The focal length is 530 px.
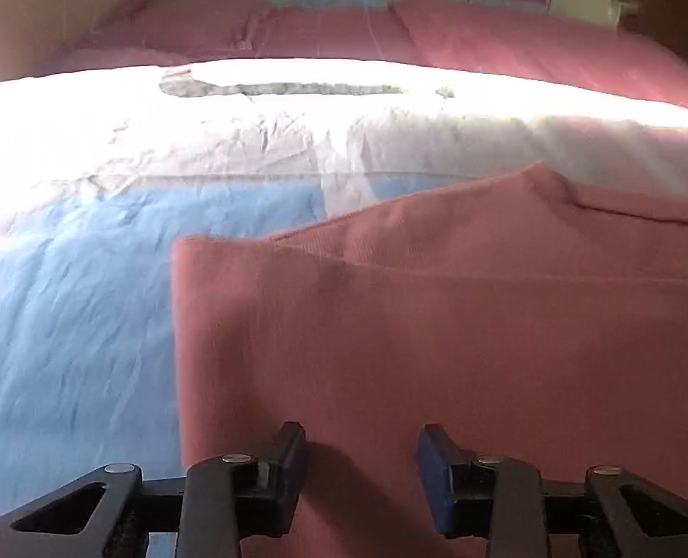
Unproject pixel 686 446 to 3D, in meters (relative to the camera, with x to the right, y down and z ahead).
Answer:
(0.121, 0.057, 0.156)

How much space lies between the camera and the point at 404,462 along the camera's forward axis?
14.5 centimetres

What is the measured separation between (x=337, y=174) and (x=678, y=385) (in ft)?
0.606

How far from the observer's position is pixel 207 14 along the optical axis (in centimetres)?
143.8

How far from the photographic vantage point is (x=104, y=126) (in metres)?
0.305

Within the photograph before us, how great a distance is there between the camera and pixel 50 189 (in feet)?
0.837

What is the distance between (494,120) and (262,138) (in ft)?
0.484

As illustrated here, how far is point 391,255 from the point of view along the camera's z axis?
22.3 centimetres

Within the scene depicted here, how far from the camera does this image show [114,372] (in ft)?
0.584

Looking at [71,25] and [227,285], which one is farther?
[71,25]

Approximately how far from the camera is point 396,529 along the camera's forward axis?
0.431ft

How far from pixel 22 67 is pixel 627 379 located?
1.196 metres

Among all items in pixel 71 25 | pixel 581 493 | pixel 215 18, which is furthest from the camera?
pixel 215 18

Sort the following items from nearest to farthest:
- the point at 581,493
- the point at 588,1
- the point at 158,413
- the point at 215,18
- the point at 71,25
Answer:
the point at 581,493
the point at 158,413
the point at 71,25
the point at 215,18
the point at 588,1

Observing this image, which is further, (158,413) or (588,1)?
(588,1)

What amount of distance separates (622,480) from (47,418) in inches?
6.80

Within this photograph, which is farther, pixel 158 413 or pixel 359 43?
pixel 359 43

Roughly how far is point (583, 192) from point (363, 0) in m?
2.174

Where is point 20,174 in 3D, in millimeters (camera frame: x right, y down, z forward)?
(-185, -63, 266)

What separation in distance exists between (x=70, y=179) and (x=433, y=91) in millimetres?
240

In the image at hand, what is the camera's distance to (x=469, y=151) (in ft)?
0.968

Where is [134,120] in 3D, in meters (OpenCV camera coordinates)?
(-0.132, -0.101, 0.312)

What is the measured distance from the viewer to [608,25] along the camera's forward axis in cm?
232.0
